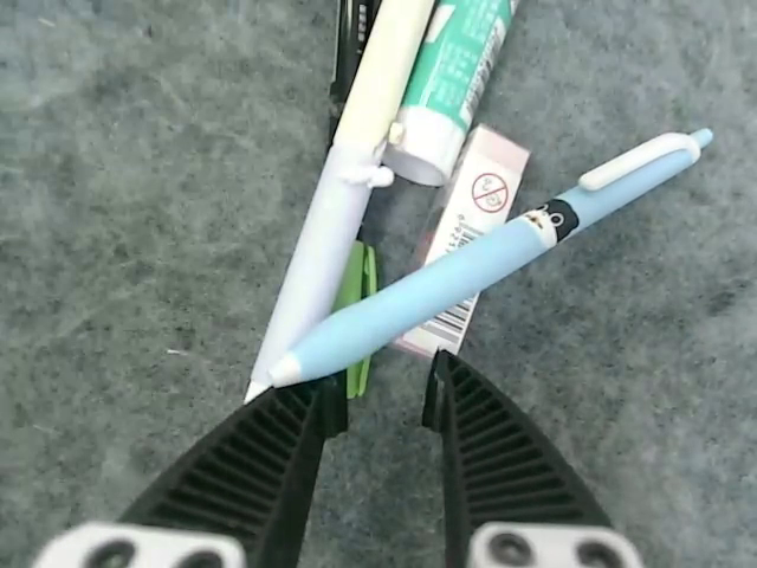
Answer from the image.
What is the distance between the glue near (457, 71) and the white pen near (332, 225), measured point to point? around 4.8 centimeters
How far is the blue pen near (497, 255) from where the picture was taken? around 12.1 centimeters
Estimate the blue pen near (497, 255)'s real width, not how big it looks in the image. around 1.1 centimeters
